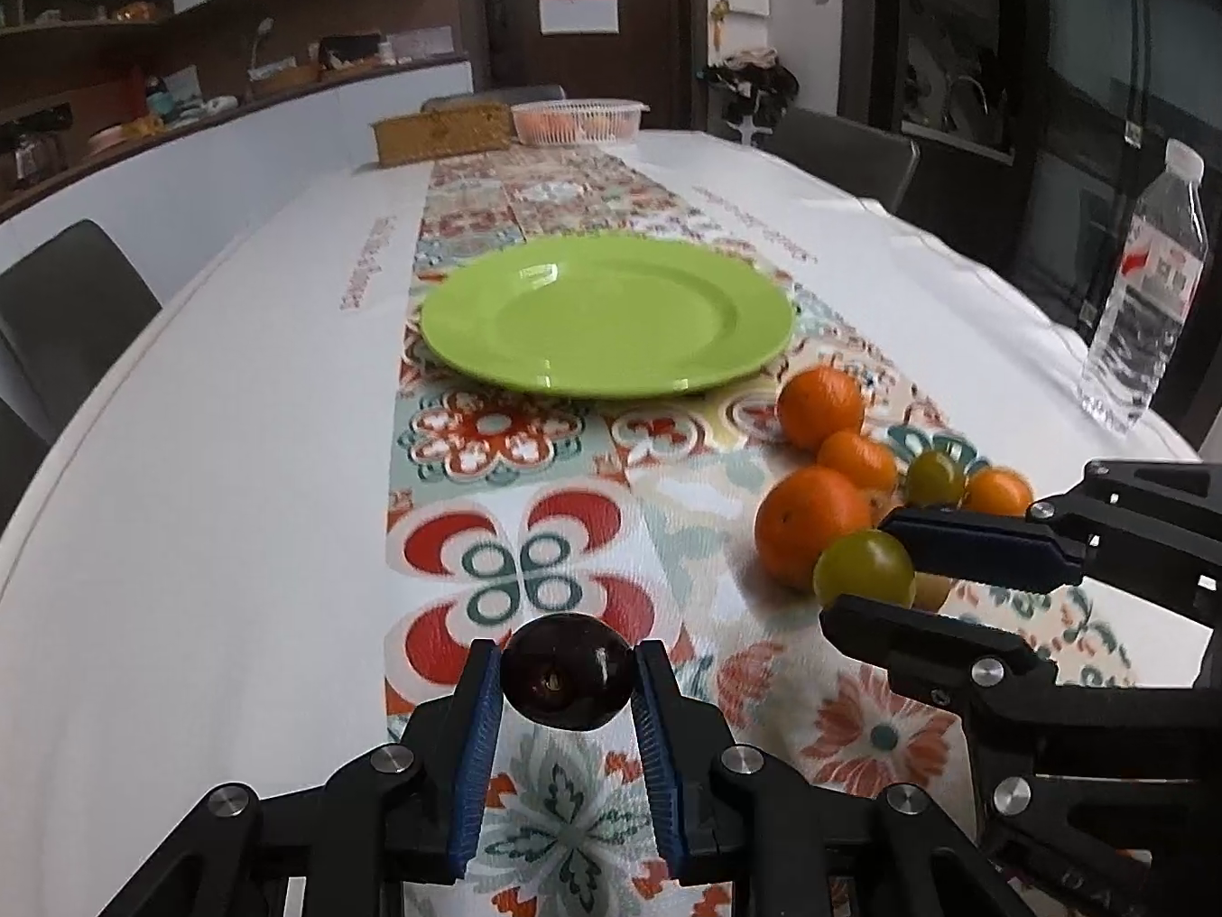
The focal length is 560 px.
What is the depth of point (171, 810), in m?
0.13
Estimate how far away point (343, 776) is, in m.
0.07
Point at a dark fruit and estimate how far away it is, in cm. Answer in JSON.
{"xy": [569, 673], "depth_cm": 11.2}
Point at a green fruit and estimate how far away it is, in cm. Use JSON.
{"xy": [865, 563], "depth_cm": 12.8}
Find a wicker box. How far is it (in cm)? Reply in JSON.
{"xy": [469, 127], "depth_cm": 83.2}
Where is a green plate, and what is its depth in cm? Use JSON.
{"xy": [560, 315], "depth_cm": 32.6}
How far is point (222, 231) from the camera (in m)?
1.34
